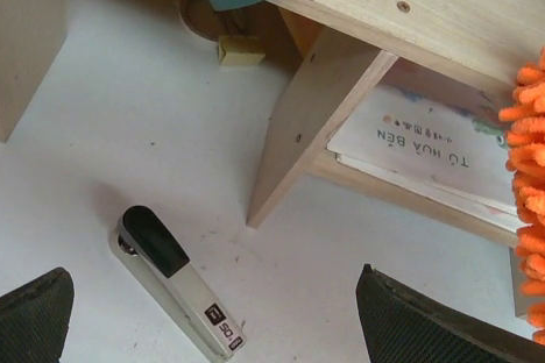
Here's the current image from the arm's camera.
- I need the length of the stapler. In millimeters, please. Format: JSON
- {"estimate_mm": 141}
